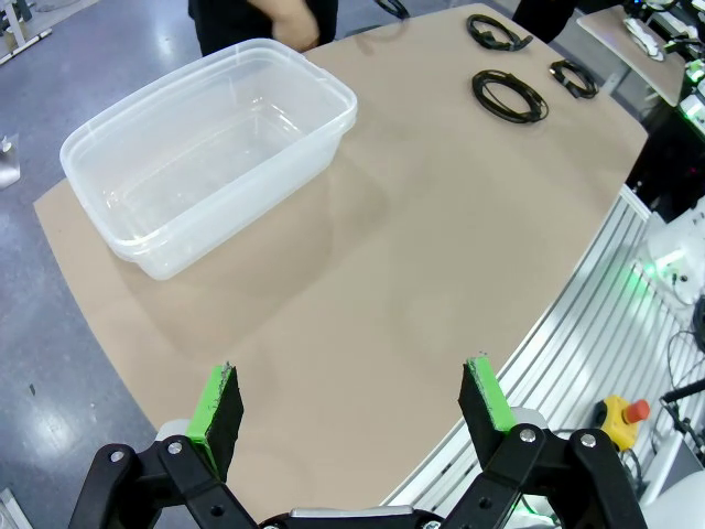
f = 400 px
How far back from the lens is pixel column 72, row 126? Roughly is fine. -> 1602 millimetres
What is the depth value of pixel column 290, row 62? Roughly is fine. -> 488 millimetres
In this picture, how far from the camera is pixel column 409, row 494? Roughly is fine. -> 509 millimetres
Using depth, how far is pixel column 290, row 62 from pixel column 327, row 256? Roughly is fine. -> 271 millimetres
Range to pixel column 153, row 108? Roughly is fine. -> 443 millimetres
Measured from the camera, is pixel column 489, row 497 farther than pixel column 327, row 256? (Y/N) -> N
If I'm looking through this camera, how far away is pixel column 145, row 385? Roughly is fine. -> 383 millimetres
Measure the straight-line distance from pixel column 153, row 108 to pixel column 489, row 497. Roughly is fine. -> 534 millimetres
